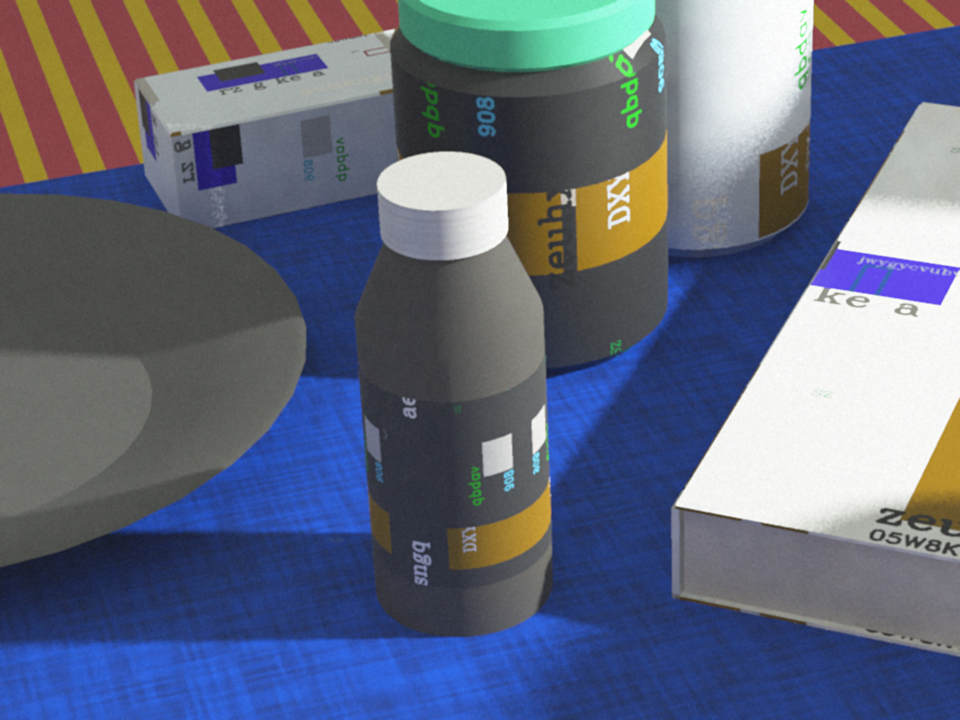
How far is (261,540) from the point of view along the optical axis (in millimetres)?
697

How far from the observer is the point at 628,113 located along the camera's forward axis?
0.726 m

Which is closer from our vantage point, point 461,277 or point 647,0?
point 461,277

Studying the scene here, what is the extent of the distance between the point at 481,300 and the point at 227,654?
0.114 metres

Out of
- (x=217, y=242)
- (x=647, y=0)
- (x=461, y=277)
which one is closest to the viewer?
(x=461, y=277)

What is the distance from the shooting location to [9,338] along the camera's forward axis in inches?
30.98

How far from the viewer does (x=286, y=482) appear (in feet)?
2.363

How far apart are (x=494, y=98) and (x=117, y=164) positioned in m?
1.849

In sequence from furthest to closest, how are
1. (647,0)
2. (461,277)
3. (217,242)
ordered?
(217,242)
(647,0)
(461,277)

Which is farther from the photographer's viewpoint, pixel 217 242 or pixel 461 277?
pixel 217 242

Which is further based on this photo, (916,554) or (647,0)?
(647,0)

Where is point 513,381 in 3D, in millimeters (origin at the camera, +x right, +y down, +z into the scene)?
(8, 5, 625)

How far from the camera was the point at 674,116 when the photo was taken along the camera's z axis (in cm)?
79.0

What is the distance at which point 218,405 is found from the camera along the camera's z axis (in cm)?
73.2

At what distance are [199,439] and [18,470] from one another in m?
0.052

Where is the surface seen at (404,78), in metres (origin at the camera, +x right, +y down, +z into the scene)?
(-0.021, -0.078, 0.731)

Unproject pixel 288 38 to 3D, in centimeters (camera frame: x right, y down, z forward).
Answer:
(-20.0, -33.6, 276.4)

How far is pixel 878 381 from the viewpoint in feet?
2.290

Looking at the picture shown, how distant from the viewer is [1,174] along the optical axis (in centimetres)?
251.7

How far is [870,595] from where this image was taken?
0.645 meters

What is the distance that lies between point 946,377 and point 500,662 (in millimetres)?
146

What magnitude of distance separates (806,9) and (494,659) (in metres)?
0.249

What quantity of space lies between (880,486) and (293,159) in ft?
0.878
